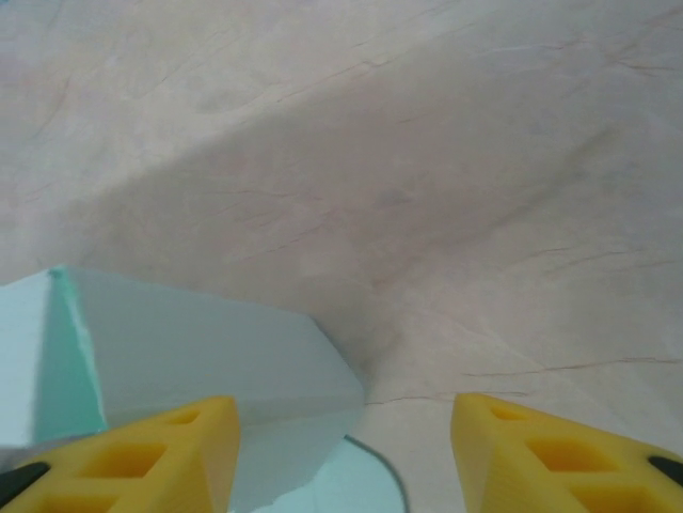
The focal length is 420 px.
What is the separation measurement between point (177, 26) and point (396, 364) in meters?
0.23

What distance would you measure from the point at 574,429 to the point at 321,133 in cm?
15.0

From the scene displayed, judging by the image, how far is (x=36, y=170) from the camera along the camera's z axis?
321mm

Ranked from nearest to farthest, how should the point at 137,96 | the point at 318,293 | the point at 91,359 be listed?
the point at 91,359 < the point at 318,293 < the point at 137,96

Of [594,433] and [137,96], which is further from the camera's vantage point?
[137,96]

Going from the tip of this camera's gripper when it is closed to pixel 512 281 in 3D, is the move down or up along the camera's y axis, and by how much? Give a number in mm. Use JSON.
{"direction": "up", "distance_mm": 27}

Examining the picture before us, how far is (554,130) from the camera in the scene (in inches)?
5.41

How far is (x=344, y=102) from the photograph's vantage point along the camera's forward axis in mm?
181

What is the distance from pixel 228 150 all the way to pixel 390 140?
90mm

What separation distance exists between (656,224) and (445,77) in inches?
3.44

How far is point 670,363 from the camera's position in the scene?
11.6 centimetres

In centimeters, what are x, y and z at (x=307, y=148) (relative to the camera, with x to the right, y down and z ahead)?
(-1.3, -4.9, 18.9)

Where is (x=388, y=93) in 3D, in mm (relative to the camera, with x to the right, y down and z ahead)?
(21, -67, 171)

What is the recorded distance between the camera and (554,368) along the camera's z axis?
0.426 feet

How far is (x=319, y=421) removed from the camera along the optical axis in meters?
0.14

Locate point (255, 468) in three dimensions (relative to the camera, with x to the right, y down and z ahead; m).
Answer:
(-0.025, 0.065, 0.129)

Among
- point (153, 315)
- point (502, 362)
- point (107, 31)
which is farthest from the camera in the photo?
point (107, 31)

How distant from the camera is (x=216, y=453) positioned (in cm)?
8.0

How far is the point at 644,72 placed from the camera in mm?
126

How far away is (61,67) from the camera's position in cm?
31.9

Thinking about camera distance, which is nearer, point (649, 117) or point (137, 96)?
point (649, 117)

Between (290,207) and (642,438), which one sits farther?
(290,207)

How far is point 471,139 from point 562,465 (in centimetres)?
11.2

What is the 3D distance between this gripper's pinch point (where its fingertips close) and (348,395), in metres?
0.06

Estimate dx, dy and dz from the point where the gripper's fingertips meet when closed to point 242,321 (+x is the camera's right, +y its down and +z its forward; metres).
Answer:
(-0.033, -0.014, 0.048)

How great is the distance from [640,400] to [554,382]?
0.87 inches

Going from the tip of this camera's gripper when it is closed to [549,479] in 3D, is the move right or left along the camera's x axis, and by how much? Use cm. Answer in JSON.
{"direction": "right", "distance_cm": 2.8}
